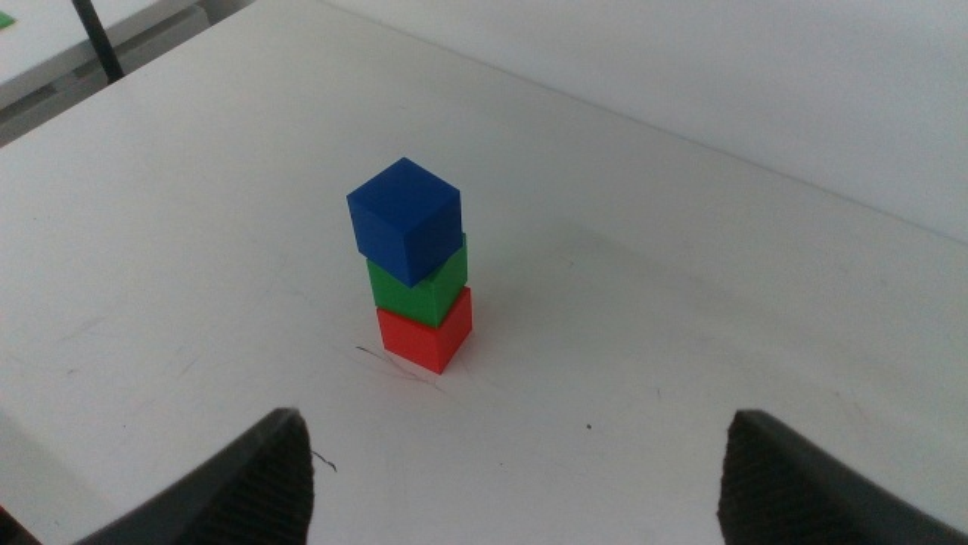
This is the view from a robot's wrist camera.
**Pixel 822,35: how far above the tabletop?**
~134 millimeters.

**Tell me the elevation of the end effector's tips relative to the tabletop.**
~335 millimeters.

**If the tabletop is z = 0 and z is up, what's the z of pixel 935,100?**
~112 millimeters.

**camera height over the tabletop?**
~446 millimeters.

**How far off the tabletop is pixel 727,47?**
~100 millimeters.

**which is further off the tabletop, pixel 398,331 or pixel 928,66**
Pixel 928,66.

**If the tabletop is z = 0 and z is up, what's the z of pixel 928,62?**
~140 millimeters.

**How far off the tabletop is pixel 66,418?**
~0 millimeters.

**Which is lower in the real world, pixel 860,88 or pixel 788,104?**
Pixel 788,104.

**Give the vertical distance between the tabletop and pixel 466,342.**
~0 millimeters.

